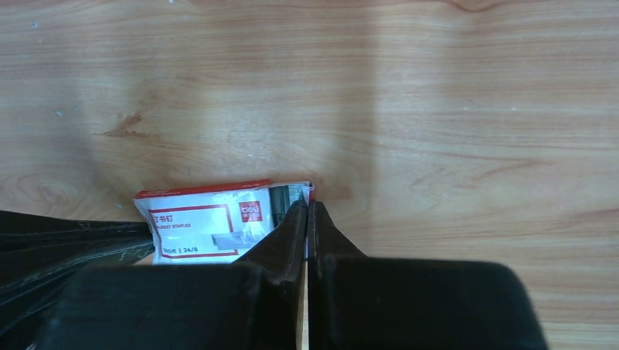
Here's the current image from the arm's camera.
Given the point at <598, 129> and the point at <589, 334>, return the one farther from the camera. the point at <589, 334>
farther from camera: the point at <124, 195> or the point at <375, 73>? the point at <124, 195>
In this picture, how far from the camera is the point at <250, 236>? around 6.0 inches
What's the distance from my viewpoint to the point at <159, 84>? around 5.7 inches
how far is it the point at <375, 73> to the point at <479, 137> around 2.1 inches
Distance of the point at <479, 137> from the lens? around 5.2 inches
Not the pixel distance, the real one: how far is the point at <589, 334> from the point at <159, 84>? around 9.4 inches
Distance, the point at <250, 236> to the point at <598, 129>? around 6.1 inches
